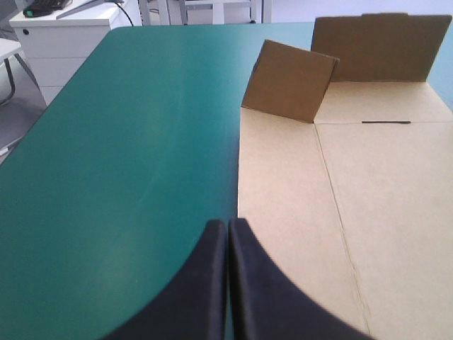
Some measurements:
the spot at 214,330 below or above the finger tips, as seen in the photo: below
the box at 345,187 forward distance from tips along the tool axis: 221 millimetres
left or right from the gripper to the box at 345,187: right
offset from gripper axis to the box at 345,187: right: 125 millimetres and down: 89 millimetres
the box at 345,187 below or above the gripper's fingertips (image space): above
